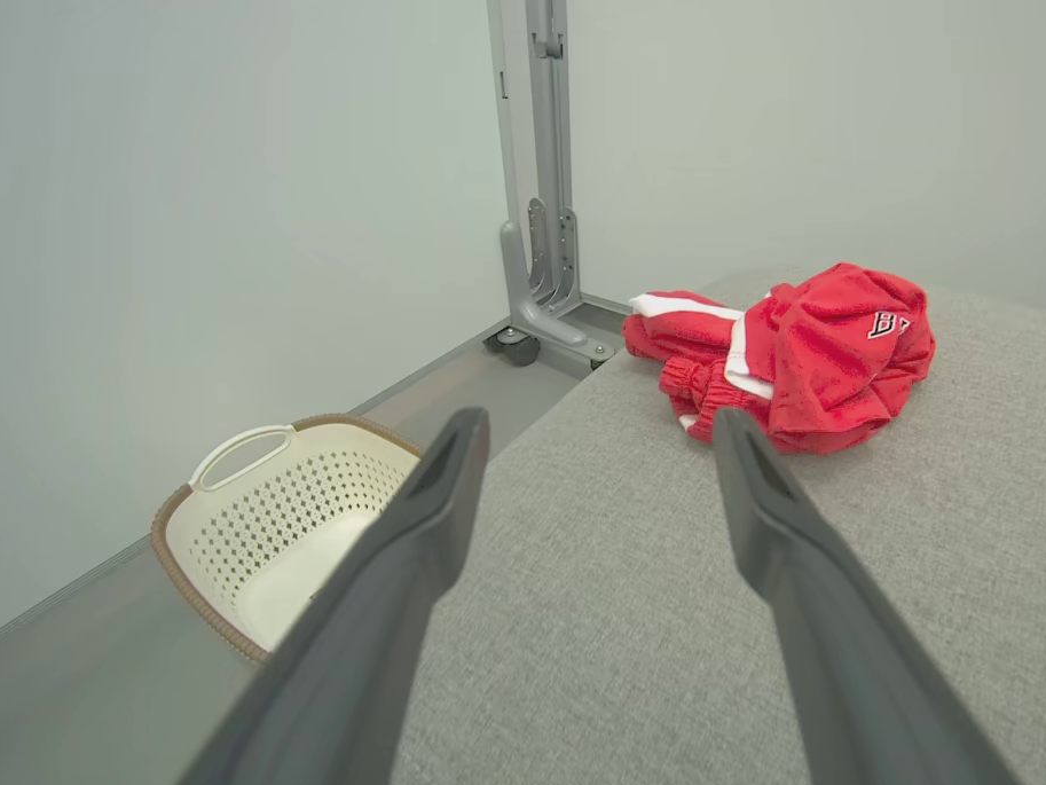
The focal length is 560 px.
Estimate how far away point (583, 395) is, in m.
0.359
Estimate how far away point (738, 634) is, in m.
0.219
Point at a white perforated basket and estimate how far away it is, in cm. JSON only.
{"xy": [256, 531], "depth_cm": 64.1}
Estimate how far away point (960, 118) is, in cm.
61.8
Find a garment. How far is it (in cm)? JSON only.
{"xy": [816, 359], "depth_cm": 26.7}
